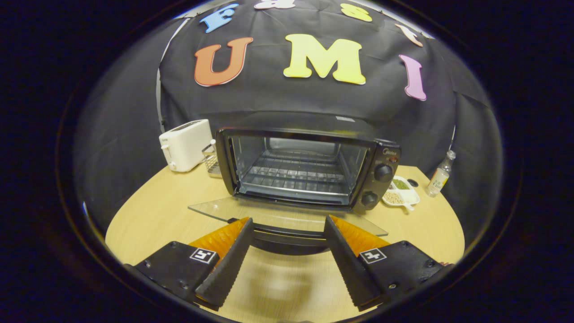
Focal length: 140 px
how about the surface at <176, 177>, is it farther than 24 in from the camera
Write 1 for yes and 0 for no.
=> 0
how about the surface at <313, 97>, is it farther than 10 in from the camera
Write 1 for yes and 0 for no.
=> 1
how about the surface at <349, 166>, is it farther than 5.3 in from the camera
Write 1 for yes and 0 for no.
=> 1
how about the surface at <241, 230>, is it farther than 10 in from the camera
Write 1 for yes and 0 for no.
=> 0
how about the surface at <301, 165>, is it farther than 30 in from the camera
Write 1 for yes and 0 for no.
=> 0
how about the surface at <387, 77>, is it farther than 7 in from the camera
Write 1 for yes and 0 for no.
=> 1
